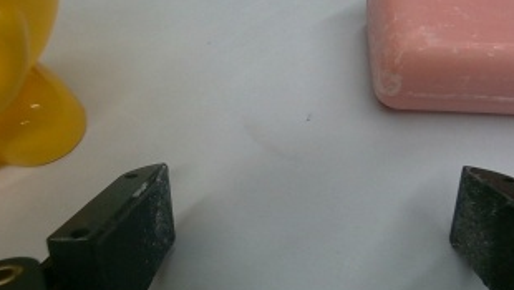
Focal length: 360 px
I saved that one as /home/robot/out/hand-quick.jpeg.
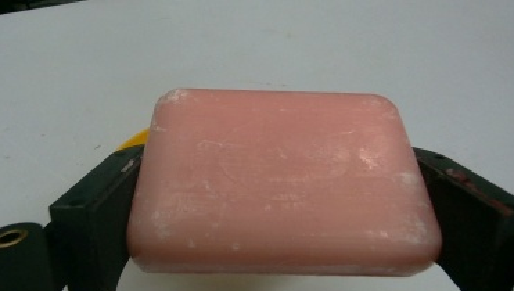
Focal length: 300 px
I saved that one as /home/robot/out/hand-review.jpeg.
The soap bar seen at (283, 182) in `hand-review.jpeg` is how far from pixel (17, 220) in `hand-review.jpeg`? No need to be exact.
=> 0.20m
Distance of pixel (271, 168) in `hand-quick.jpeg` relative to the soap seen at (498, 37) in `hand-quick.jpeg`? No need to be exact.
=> 0.07m
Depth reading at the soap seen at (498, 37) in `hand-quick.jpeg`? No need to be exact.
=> 0.10m
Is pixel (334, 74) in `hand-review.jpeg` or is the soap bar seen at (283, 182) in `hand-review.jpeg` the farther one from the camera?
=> pixel (334, 74) in `hand-review.jpeg`
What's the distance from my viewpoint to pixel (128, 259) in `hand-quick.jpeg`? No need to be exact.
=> 0.07m
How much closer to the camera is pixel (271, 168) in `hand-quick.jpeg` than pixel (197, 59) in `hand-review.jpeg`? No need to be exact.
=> 0.17m
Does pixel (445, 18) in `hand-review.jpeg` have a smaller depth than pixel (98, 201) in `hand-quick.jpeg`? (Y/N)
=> N
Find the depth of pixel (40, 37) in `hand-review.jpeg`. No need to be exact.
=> 0.28m
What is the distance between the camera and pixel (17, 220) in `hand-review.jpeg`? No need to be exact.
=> 0.18m
